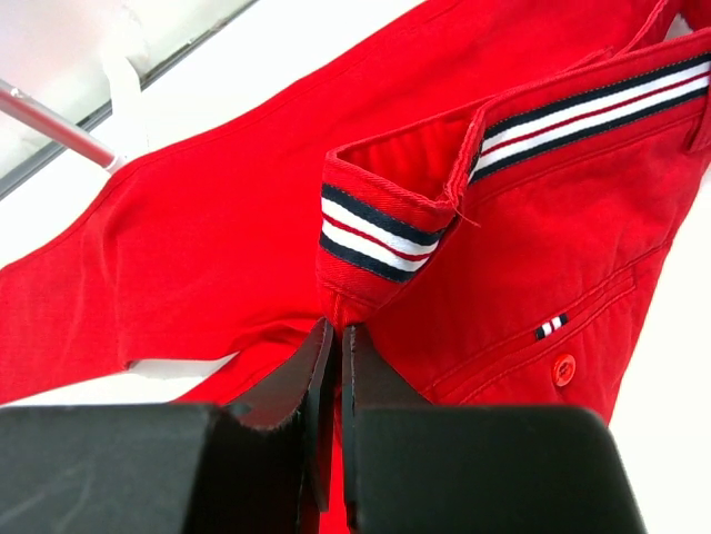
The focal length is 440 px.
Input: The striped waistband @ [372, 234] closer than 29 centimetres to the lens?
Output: Yes
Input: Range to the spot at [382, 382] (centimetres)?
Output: 9.0 centimetres
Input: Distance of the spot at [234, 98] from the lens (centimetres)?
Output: 46.1 centimetres
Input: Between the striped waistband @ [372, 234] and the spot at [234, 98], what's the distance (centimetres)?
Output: 40.0 centimetres
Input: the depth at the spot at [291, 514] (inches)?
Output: 2.5 inches
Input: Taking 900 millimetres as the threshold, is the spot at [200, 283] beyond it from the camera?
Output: No
